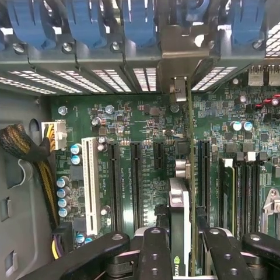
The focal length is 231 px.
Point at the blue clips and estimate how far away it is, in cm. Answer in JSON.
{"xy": [138, 18], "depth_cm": 8.3}
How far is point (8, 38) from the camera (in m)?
0.094
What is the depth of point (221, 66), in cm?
11.4
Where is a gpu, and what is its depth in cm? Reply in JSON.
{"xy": [179, 204], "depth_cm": 13.3}
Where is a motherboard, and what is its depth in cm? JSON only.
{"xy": [271, 116], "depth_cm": 20.1}
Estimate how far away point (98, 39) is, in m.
0.090
